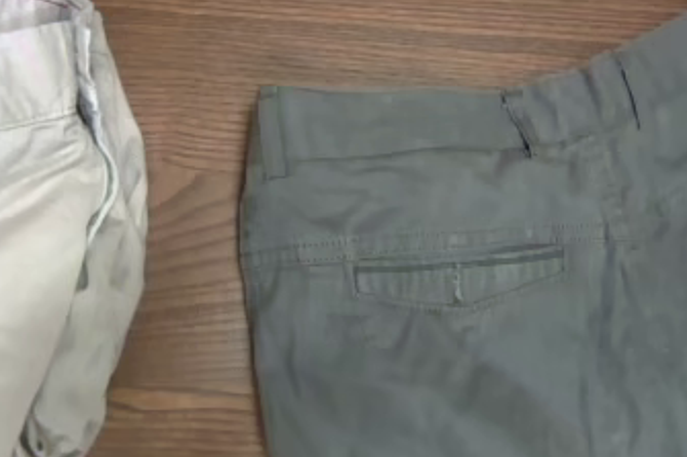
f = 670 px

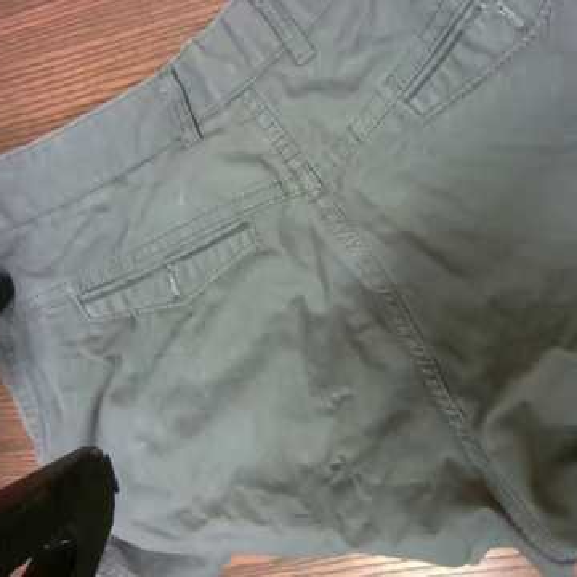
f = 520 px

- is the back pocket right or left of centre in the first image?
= right
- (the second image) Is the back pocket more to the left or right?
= left
